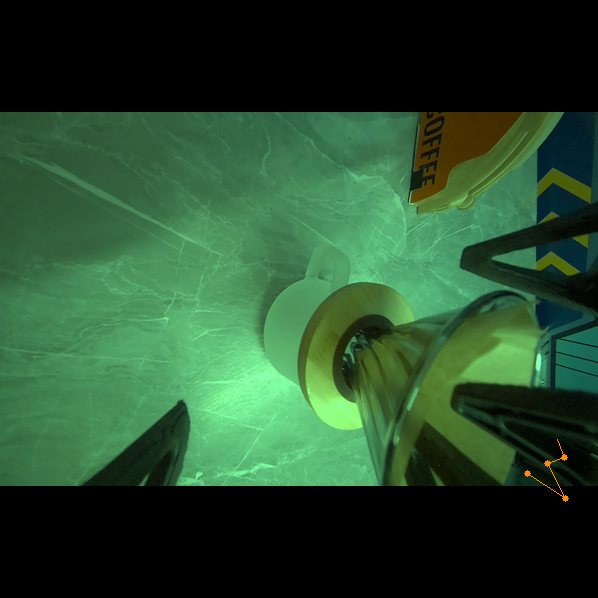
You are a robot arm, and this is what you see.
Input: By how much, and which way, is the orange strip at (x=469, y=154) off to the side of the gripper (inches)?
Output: right by 7.4 in
